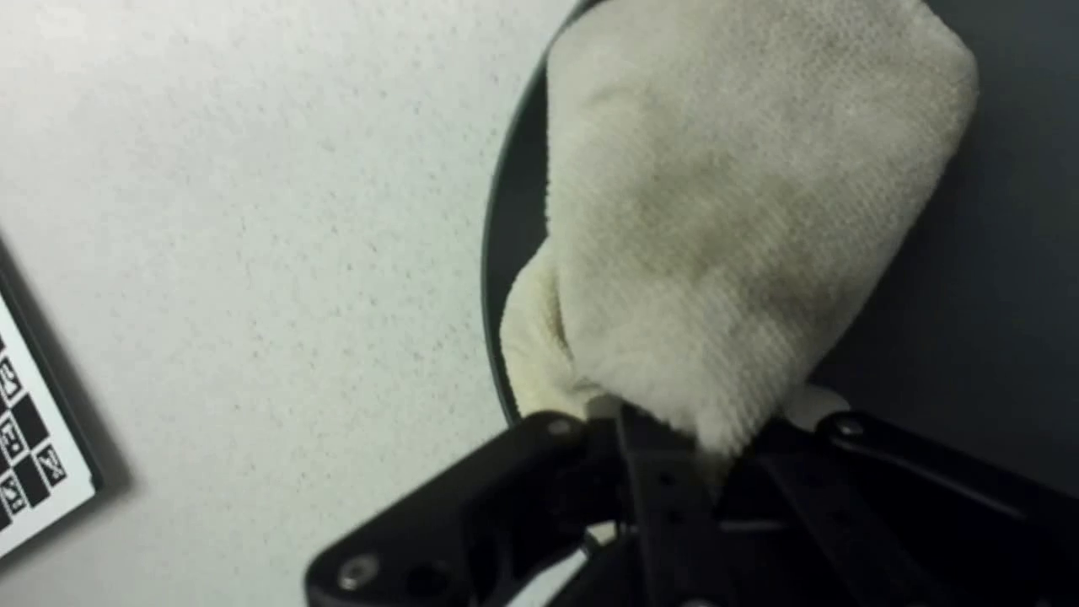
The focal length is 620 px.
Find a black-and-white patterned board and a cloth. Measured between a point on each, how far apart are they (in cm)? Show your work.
Black-and-white patterned board: pixel (33, 439), depth ≈ 38.8 cm
Cloth: pixel (742, 194), depth ≈ 12.6 cm
Gap across the image ≈ 37.5 cm
Depth gap = 38.8 − 12.6 = 26.2 cm
Straight-line distance = √(gap across the image² + depth gap²) = √(37.5² + 26.2²) = 45.7 cm
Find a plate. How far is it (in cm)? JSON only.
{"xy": [987, 312], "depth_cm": 18.0}
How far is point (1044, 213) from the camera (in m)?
0.169
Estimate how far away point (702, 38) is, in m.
0.136
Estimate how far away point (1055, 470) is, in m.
0.181
